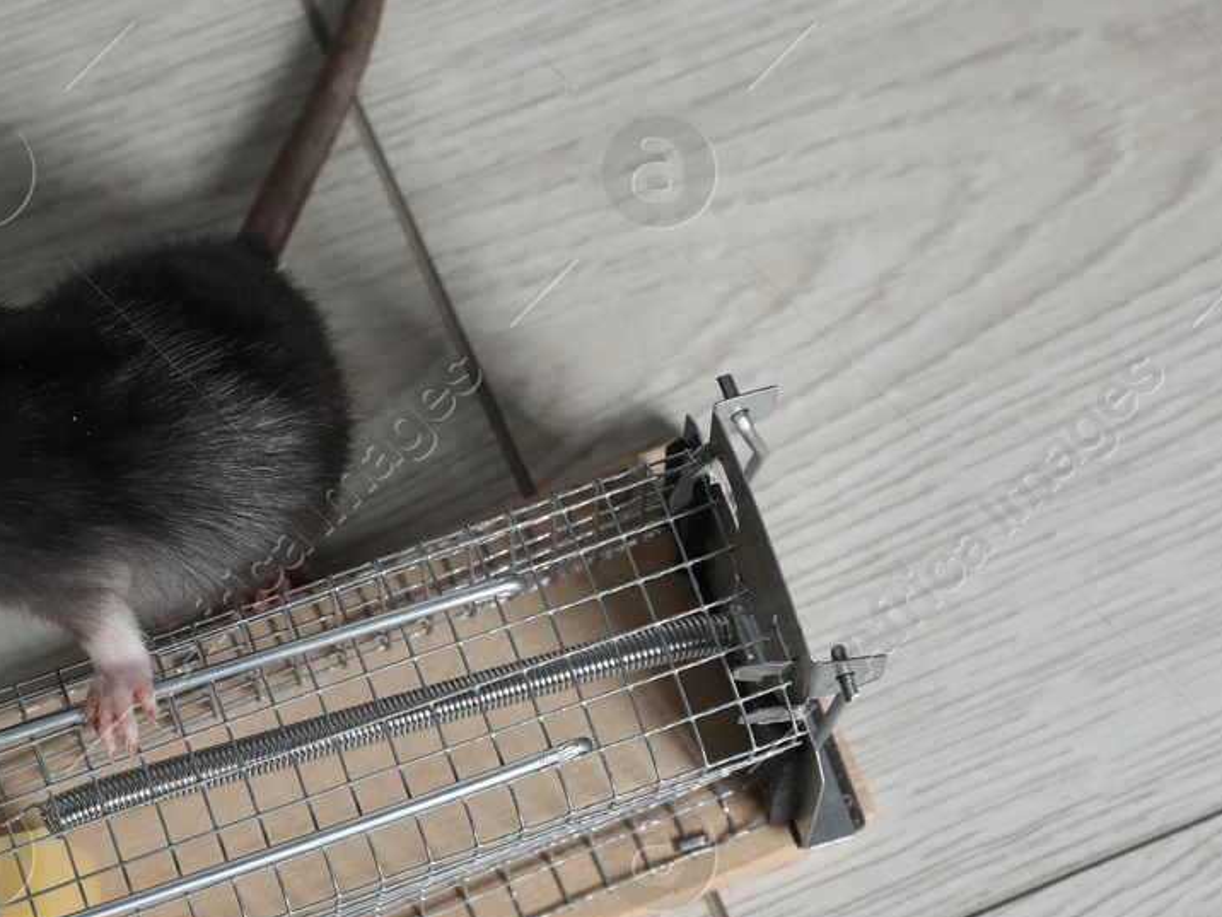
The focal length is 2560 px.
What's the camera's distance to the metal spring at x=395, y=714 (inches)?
It's about 19.7 in away.
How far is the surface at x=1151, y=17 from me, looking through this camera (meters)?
That's 0.607 m.
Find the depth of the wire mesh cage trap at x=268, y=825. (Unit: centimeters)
Around 53.6 cm.
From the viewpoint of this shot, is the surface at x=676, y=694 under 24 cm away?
No.
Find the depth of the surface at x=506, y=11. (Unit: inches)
Close to 23.8 in.
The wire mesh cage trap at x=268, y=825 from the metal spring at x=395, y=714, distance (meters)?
The distance is about 0.051 m.
